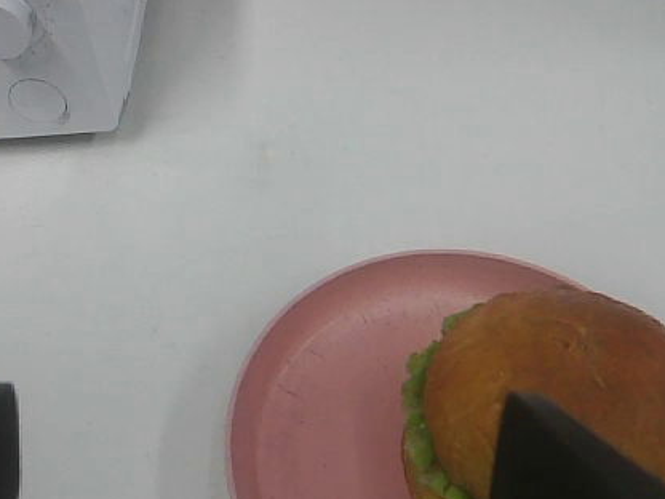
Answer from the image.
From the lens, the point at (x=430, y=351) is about 34 cm away.
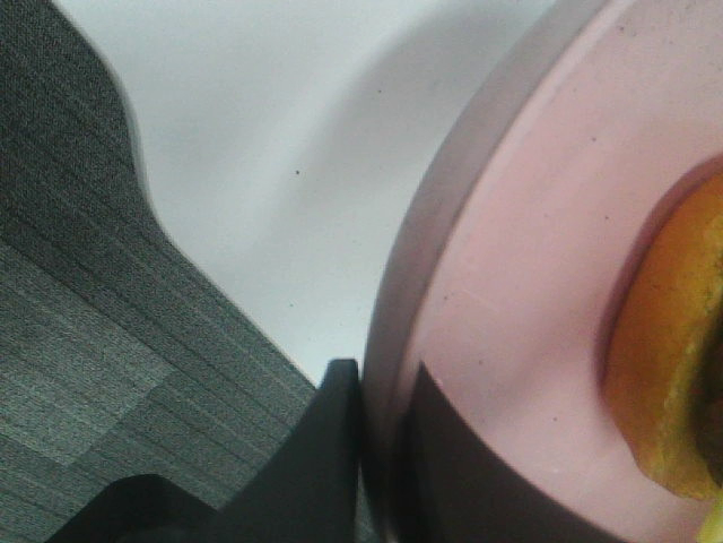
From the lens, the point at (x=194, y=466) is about 104 cm away.
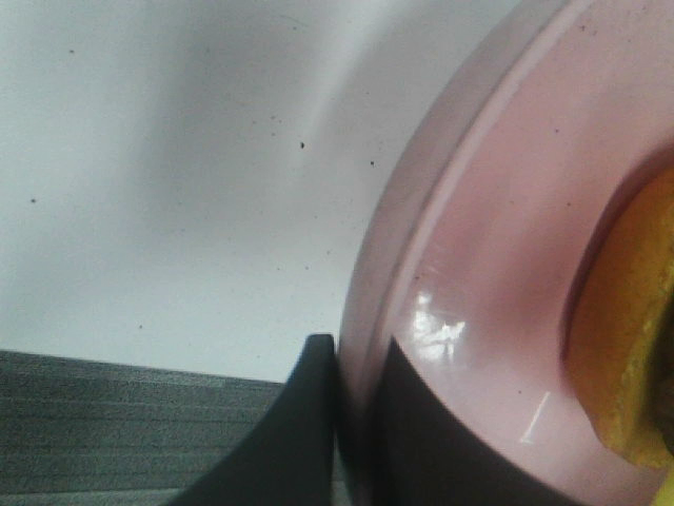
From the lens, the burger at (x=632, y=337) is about 13 cm away.
